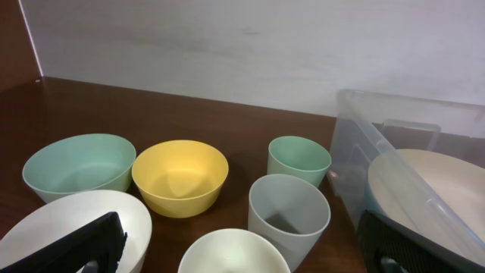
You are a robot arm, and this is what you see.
**Question:** If I poke the container at x=386, y=122 on its left side, will it slide toward the centre of the photo? Format: JSON
**Answer:** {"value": "no"}

**Question:** Where should a robot be, right or left of the container at x=386, y=122, to pull it away from the side edge of the picture it's nearest? Format: JSON
**Answer:** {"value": "left"}

